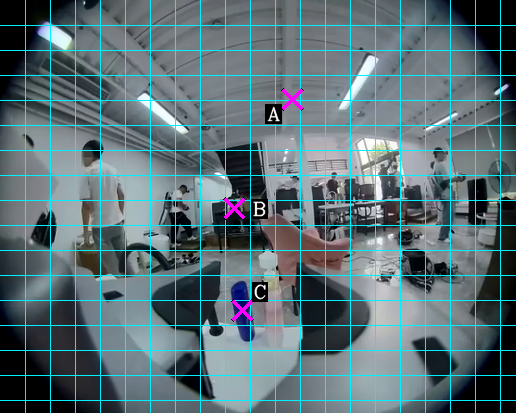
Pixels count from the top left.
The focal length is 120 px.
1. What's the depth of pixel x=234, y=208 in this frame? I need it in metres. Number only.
3.24
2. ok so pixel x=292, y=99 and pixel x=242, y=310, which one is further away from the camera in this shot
pixel x=292, y=99
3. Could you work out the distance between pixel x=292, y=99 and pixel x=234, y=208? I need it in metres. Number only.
2.87
